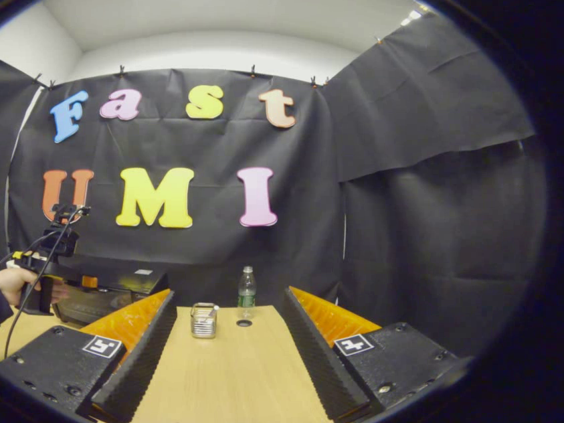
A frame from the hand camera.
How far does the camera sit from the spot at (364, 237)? 93.2 cm
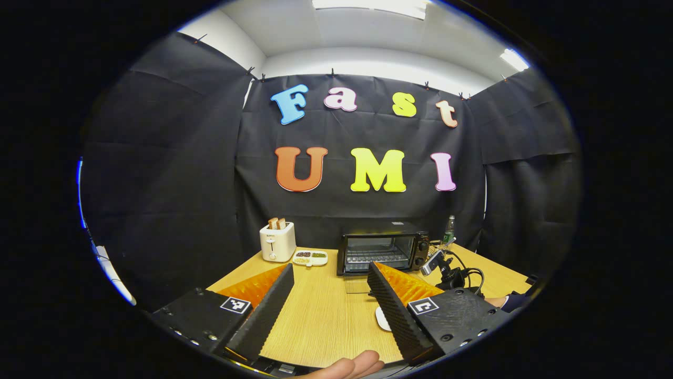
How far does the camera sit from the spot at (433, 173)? 92.7 cm
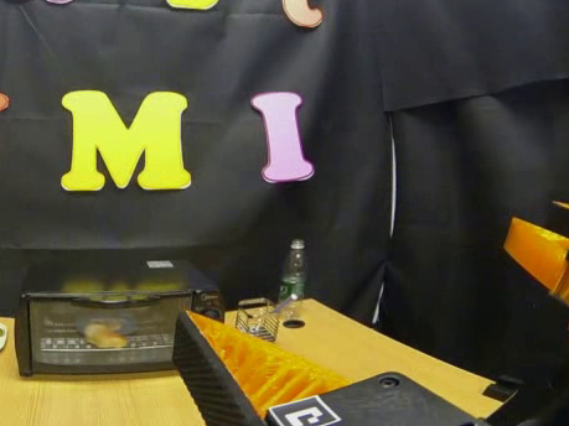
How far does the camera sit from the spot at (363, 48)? 126.4 cm
